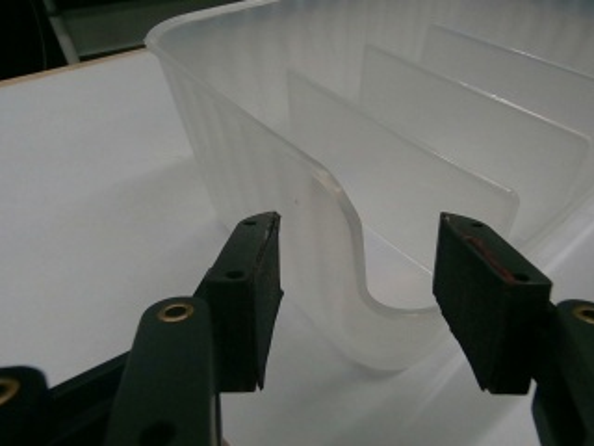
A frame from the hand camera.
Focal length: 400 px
**Please report the distance between the lens and the spot at (12, 123). In cm, please. Number only.**
29.4

**please estimate depth for the spot at (188, 43)
In cm, please. Number only.**
18.7

**Of the two, the spot at (550, 331) and the spot at (481, 398), which is closest to the camera?**
spot at (550, 331)

**whats closer to the camera the spot at (400, 352) or the spot at (167, 233)**
spot at (400, 352)

**camera to the spot at (136, 188) distance pls
In cm, please. Number only.**
23.7

